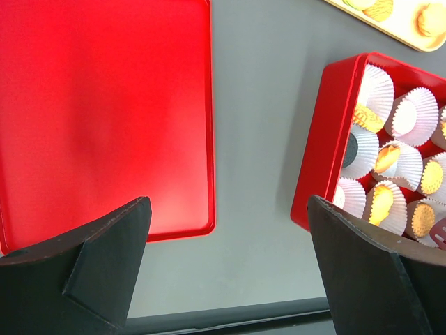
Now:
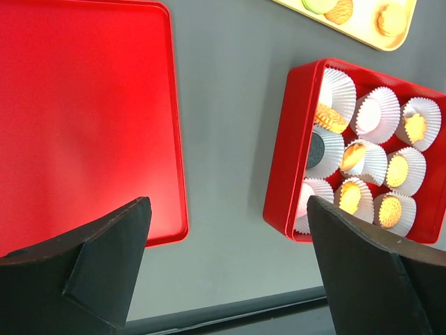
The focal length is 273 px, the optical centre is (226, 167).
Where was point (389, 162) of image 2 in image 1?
[424, 167]
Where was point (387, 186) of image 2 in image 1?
[421, 192]
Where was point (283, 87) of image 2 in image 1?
[318, 83]
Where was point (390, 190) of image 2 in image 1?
[424, 196]
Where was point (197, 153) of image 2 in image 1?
[228, 145]
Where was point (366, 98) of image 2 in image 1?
[403, 98]
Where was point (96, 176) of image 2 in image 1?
[126, 163]
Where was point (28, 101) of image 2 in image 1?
[66, 82]
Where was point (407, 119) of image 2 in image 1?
[443, 123]
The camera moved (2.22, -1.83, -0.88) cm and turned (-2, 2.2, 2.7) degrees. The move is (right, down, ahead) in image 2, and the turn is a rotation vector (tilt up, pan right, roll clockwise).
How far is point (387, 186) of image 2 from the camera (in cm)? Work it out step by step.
In image 1: (421, 192)
Lens distortion: small
Without the rotation = (421, 192) rotated by (2, -2.2, -2.7) degrees = (406, 173)
Parallax in x = 406 - 387 = 19 px
Pixels from centre = 406 - 226 = 180 px
Depth = (focal length * move right - pixels from centre * move ahead) / parallax = (273 * 2.22 - 180 * (-0.88)) / 19 = (606.06 - (-158.4)) / 19 = 764.46 / 19 = 40.2 cm
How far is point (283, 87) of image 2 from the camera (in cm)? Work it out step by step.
In image 1: (318, 83)
Lens distortion: small
Without the rotation = (318, 83) rotated by (2, -2.2, -2.7) degrees = (303, 70)
Parallax in x = 303 - 283 = 20 px
Pixels from centre = 303 - 226 = 77 px
Depth = (focal length * move right - pixels from centre * move ahead) / parallax = (273 * 2.22 - 77 * (-0.88)) / 20 = (606.06 - (-67.76)) / 20 = 673.82 / 20 = 33.7 cm
